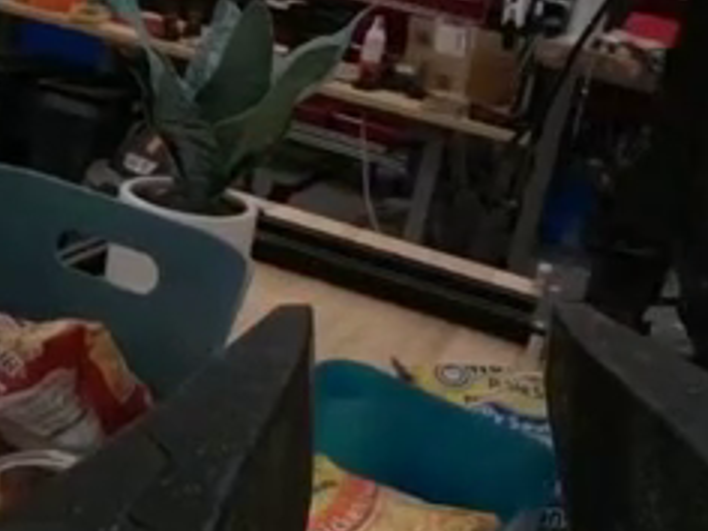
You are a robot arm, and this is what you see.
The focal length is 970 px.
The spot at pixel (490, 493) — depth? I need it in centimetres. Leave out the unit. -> 44
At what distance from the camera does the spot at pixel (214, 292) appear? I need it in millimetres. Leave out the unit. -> 461
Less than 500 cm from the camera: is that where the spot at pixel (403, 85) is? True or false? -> true
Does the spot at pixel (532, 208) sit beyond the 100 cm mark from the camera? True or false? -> true
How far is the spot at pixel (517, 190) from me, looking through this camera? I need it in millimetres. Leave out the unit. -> 2662
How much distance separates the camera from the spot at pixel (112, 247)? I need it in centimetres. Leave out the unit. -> 50
